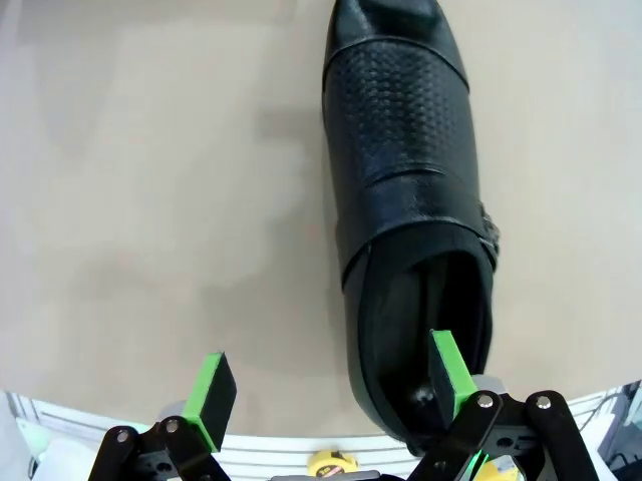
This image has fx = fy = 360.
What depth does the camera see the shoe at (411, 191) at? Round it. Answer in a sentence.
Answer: Along the camera's viewing axis, the shoe at (411, 191) is 6 inches out.
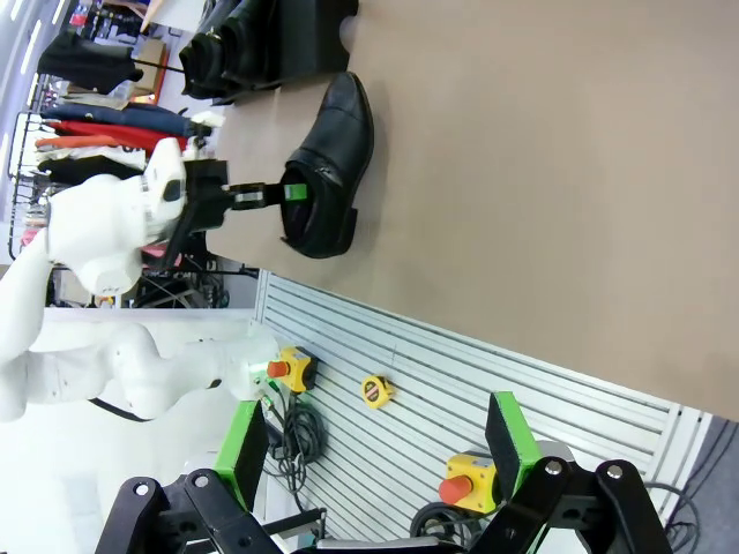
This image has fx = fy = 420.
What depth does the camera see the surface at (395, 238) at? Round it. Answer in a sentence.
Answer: Along the camera's viewing axis, the surface at (395, 238) is 23 inches out.
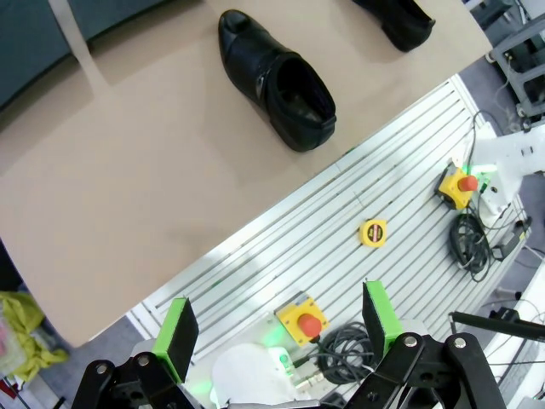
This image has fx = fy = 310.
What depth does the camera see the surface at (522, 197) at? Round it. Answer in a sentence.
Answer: Along the camera's viewing axis, the surface at (522, 197) is 70 inches out.
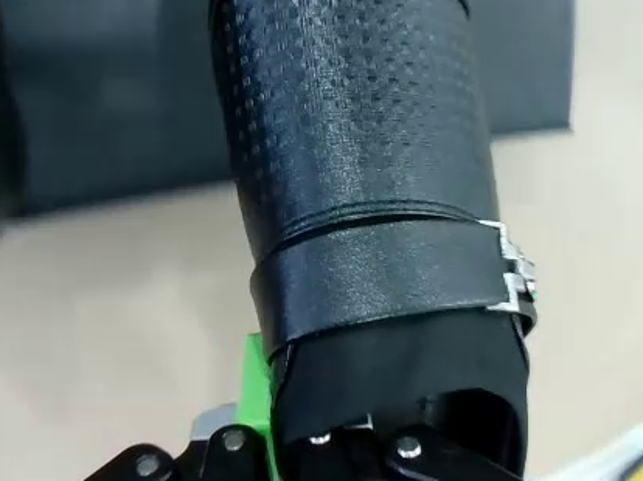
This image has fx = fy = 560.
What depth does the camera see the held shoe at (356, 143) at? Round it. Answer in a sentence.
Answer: Along the camera's viewing axis, the held shoe at (356, 143) is 5 inches out.
